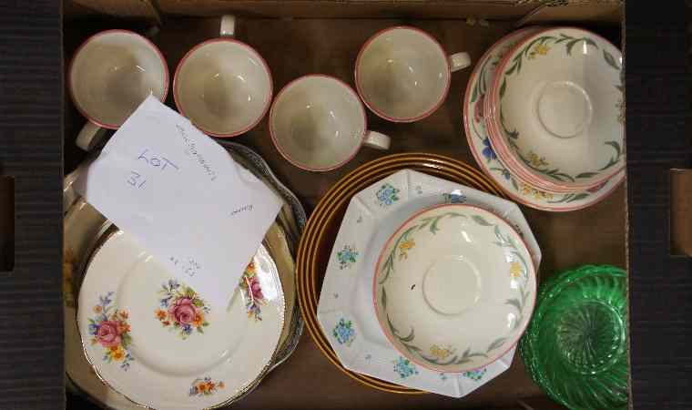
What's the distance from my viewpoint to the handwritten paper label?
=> About 30.7 inches.
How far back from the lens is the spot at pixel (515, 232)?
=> About 32.0 inches.
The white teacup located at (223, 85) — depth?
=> About 34.6 inches.
